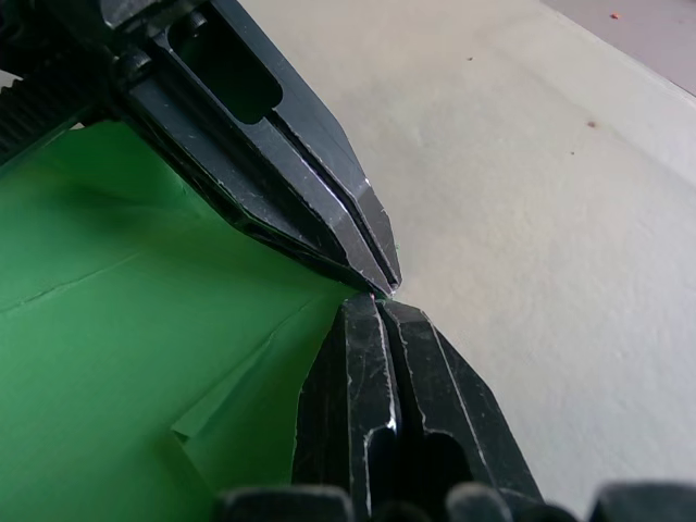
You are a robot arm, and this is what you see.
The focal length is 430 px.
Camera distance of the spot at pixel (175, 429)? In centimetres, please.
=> About 8.4 centimetres
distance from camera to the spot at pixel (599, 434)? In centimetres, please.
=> About 9.2 centimetres
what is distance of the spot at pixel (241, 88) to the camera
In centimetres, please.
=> About 9.1 centimetres
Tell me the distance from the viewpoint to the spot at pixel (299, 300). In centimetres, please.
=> About 10.7 centimetres
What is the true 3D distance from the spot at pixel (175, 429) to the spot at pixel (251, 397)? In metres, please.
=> About 0.016 metres
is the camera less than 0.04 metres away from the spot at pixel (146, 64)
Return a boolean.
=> False
